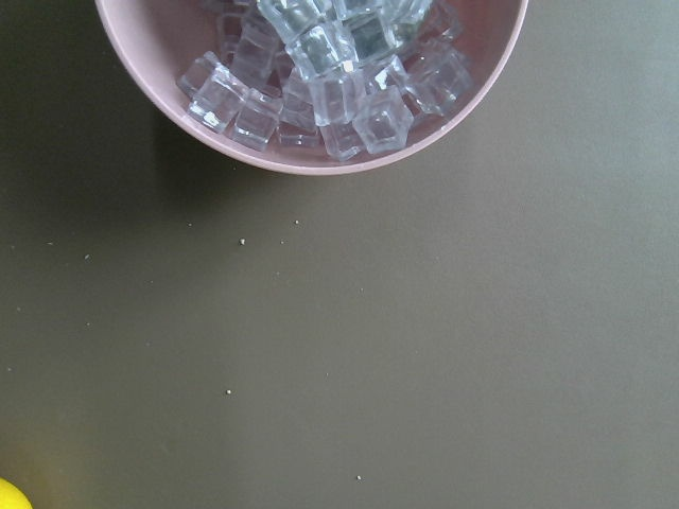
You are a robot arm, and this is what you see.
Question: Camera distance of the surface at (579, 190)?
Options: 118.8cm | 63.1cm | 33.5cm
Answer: 33.5cm

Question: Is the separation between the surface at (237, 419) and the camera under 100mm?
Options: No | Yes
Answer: No

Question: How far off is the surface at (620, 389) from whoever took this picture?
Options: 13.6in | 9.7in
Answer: 13.6in

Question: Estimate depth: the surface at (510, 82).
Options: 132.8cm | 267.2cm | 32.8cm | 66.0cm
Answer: 32.8cm

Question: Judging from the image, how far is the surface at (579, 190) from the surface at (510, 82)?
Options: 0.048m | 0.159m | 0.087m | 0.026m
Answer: 0.087m

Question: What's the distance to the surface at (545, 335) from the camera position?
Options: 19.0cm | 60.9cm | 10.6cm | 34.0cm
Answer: 34.0cm

